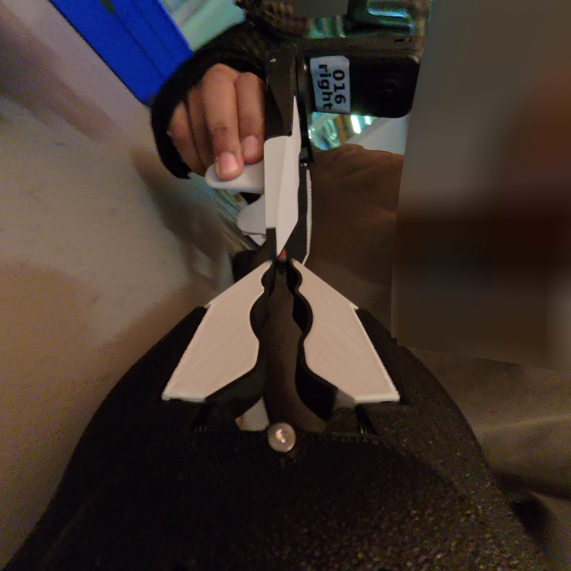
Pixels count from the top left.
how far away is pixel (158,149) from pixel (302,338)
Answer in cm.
Around 21.2 centimetres, point to point.
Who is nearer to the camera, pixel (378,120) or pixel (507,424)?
Pixel (507,424) is the nearer one.
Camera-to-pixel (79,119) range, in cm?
Estimated at 20.0 centimetres.
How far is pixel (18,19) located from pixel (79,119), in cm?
Looks like 10.2 centimetres.
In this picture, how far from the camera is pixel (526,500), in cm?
Somewhere near 17.4 centimetres.
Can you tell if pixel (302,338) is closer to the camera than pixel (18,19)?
Yes.
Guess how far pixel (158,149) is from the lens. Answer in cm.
20.3 centimetres.
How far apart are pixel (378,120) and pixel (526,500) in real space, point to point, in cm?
About 395.2 centimetres.
